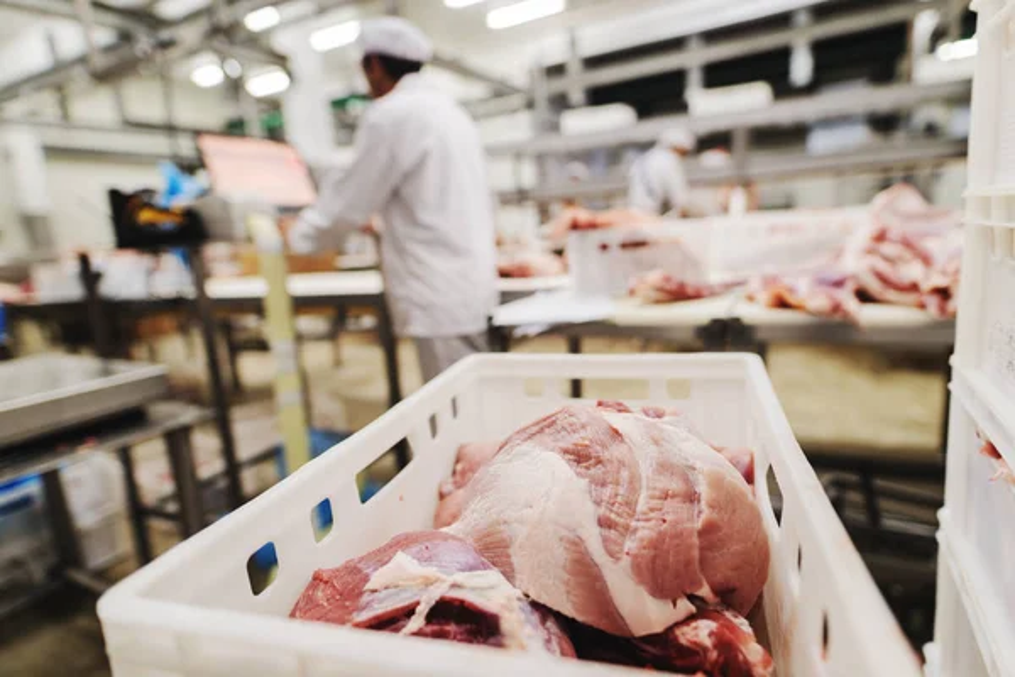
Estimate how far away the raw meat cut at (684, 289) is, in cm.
221.7
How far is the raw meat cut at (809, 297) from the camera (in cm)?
194.1
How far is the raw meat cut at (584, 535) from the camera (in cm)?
61.1
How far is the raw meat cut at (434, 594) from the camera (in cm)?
54.6
